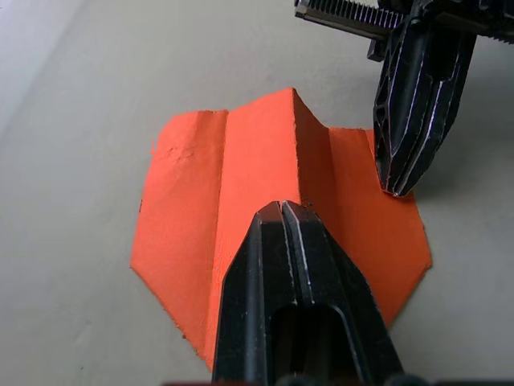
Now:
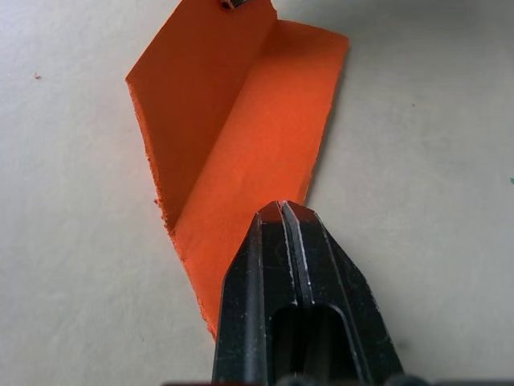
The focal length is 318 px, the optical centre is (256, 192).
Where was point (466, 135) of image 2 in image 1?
out of view
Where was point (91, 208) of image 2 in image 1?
hidden
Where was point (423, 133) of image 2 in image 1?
[486, 220]
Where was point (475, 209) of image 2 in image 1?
out of view
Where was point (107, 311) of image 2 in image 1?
out of view
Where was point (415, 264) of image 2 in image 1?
[506, 348]
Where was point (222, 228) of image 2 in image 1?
hidden
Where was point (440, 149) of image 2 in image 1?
[503, 234]
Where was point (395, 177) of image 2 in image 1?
[470, 265]
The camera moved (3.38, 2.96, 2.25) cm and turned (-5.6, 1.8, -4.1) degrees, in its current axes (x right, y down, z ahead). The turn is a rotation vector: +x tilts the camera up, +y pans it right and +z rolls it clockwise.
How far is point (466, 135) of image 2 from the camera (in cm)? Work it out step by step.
Match in image 1: out of view, so can't triangulate
Depth by eye ≈ 12.9 cm
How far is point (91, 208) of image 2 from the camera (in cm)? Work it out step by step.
Match in image 1: hidden, so can't triangulate
Depth by eye ≈ 9.9 cm
